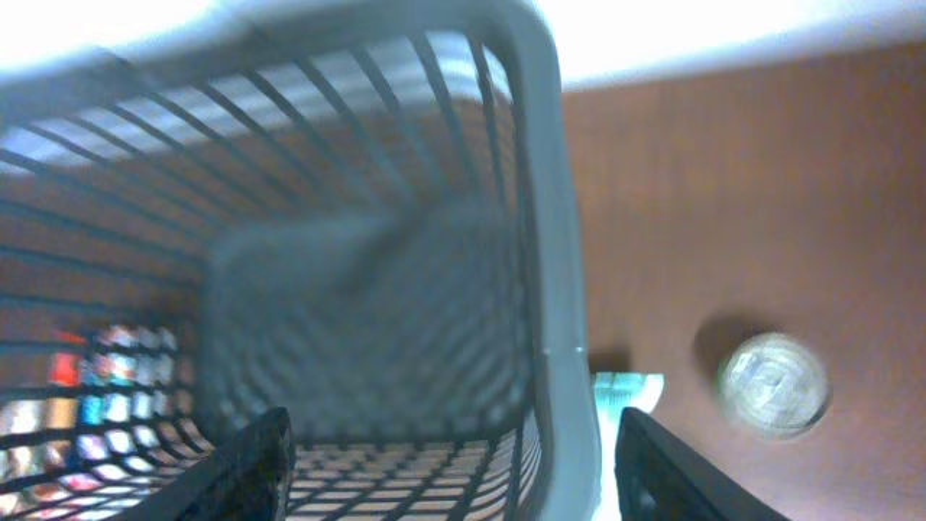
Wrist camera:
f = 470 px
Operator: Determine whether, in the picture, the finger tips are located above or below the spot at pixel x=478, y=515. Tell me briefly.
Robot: The finger tips appear above the spot at pixel x=478, y=515 in the picture.
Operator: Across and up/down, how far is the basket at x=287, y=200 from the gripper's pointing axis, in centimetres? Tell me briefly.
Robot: Go 16.5 cm left and 6.2 cm down.
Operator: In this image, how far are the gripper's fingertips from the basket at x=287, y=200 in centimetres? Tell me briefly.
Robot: That's about 39.4 cm.
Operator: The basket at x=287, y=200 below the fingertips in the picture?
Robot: No.
